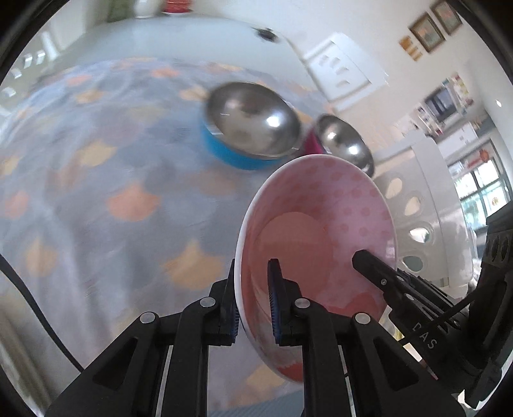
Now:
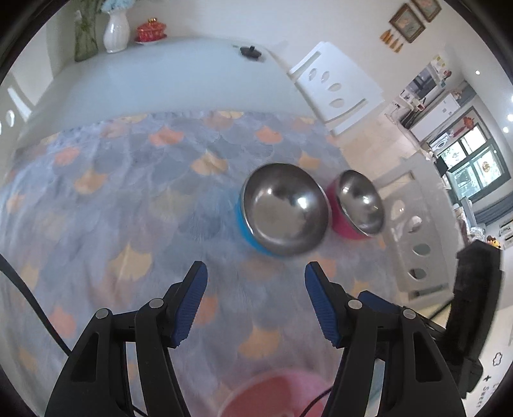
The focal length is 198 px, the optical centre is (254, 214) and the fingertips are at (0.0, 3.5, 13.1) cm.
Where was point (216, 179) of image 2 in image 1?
[197, 104]
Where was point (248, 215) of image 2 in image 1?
[209, 119]
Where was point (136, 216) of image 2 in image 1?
[116, 118]
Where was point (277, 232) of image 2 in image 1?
[240, 141]
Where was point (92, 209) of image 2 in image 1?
[82, 111]
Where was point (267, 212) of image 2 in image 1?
[232, 124]
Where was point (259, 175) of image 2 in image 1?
[227, 90]
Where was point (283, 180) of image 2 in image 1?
[254, 99]
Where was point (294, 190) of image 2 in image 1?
[264, 110]
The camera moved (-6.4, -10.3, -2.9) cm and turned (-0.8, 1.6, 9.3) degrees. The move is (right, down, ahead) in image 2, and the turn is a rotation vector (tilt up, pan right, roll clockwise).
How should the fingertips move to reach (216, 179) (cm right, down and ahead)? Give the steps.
Same point in image 1: (197, 104)
Lens distortion: too large to triangulate
Depth by eye ≈ 28.3 cm
Right of the camera = (x - centre x) * depth / focal length = (216 - 254) * 28.3 / 198 = -5.4 cm
Down from the camera = (y - centre y) * depth / focal length = (179 - 214) * 28.3 / 198 = -5.0 cm
From the fingertips = (right, down, depth) - fingertips = (-5.4, -5.0, 28.3) - (0.0, 3.5, 13.1) = (-5.4, -8.5, 15.2) cm
Is that point where the fingertips would close? no
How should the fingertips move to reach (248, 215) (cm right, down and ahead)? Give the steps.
Same point in image 1: (209, 119)
Lens distortion: too large to triangulate
Depth by eye ≈ 23.0 cm
Right of the camera = (x - centre x) * depth / focal length = (248 - 254) * 23.0 / 198 = -0.7 cm
Down from the camera = (y - centre y) * depth / focal length = (215 - 214) * 23.0 / 198 = 0.1 cm
From the fingertips = (right, down, depth) - fingertips = (-0.7, 0.1, 23.0) - (0.0, 3.5, 13.1) = (-0.7, -3.4, 9.9) cm
Is that point where the fingertips would close? no
